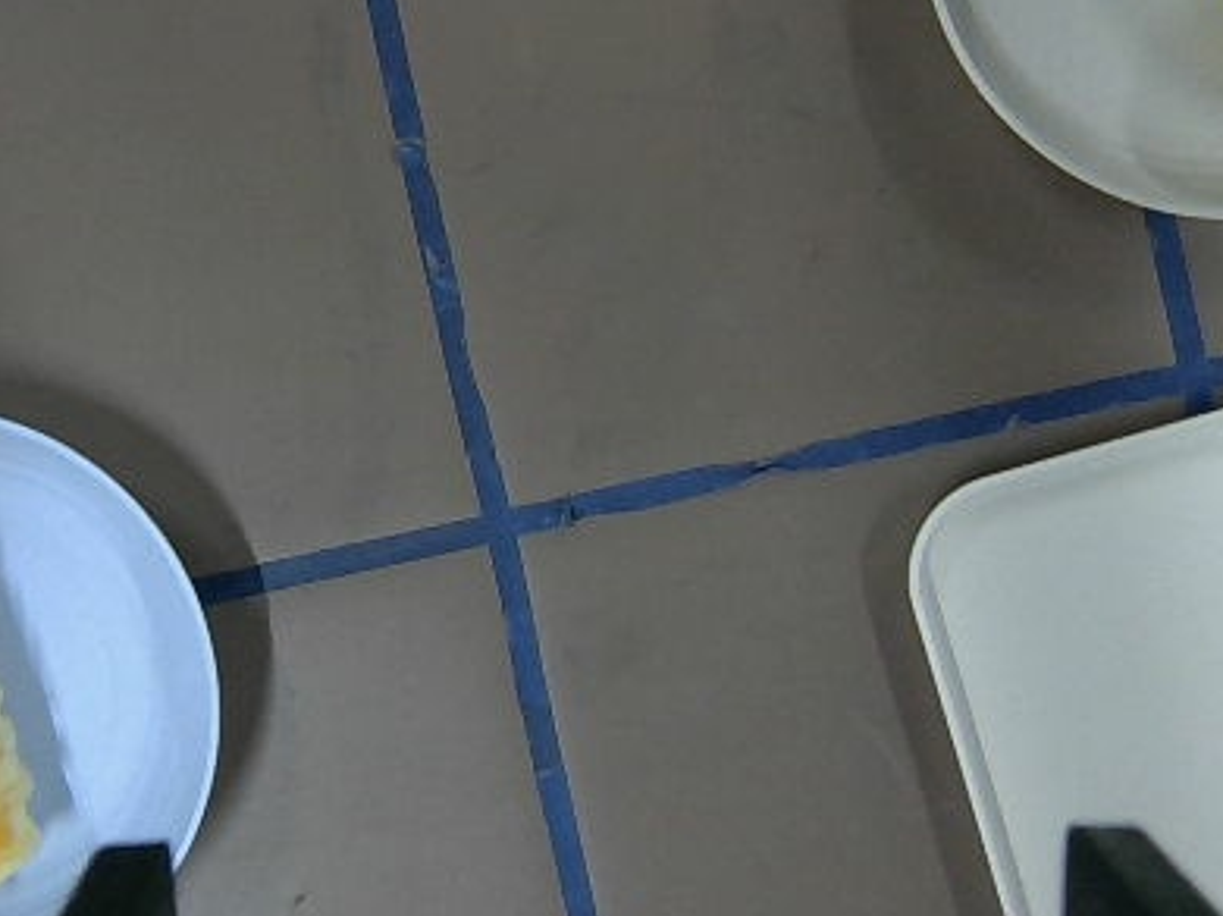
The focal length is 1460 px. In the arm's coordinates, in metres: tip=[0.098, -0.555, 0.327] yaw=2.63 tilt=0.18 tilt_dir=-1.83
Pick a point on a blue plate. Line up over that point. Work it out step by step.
Blue plate: pixel (120, 657)
Where the gripper would land: (589, 569)
Offset right in the image: about -0.161 m
Offset up in the image: about -0.026 m
Image right, in the arm's axes = (cos(yaw), sin(yaw)) = (cos(2.63), sin(2.63)) = (-0.872, 0.490)
Image up, in the arm's axes = (-sin(yaw), cos(yaw)) = (-0.490, -0.872)
Move = offset right * image right + offset up * image up = -0.161 * (-0.872, 0.490) + (-0.026) * (-0.490, -0.872) = (0.153, -0.056) m
New position = tip + move = (0.098, -0.555) + (0.153, -0.056) = (0.251, -0.611) m
Distance to move = sqrt(0.153^2 + (-0.056)^2) = 0.163 m
Lined up before moving (within 0.02 m)? 0.163 >= 0.02, so no
